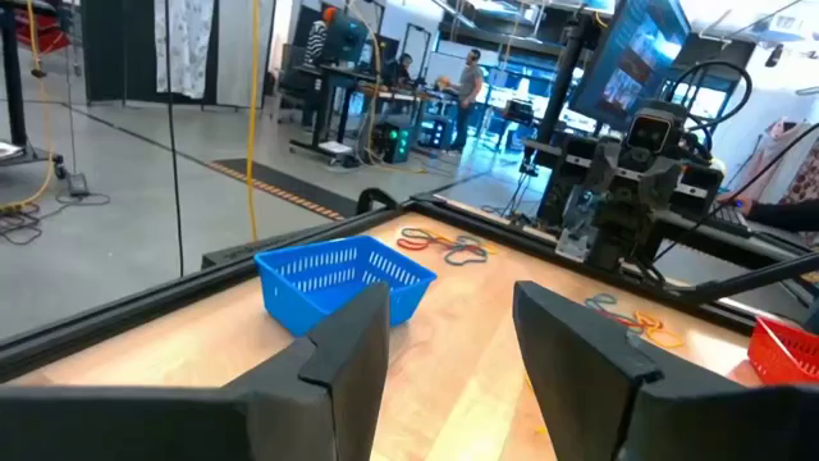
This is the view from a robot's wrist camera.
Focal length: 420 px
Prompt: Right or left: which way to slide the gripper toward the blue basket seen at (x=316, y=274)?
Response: left

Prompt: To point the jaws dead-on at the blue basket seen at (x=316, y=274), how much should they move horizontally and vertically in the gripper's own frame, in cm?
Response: 11.5 centimeters left / 13.7 centimeters down

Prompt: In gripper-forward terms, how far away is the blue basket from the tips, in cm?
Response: 30.8 centimeters

